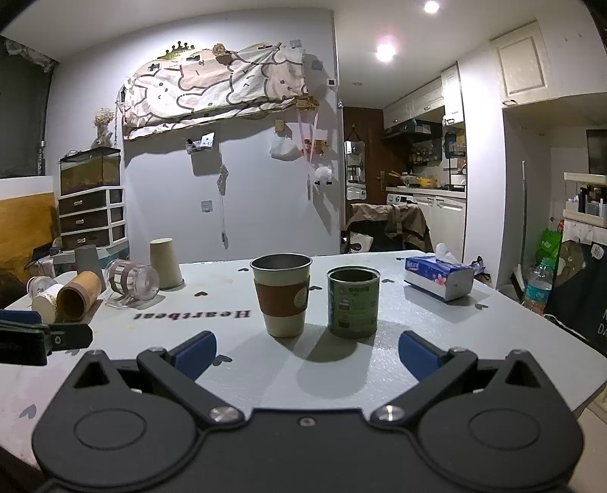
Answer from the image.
Which side of the blue tissue box at (440,278) do I nudge, right or left, so it ends up farther from the middle of the image? Format: JSON
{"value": "left"}
To get the blue tissue box at (440,278) out of the picture by the shortest sideways route, do I slide it left or right? Format: JSON
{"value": "right"}
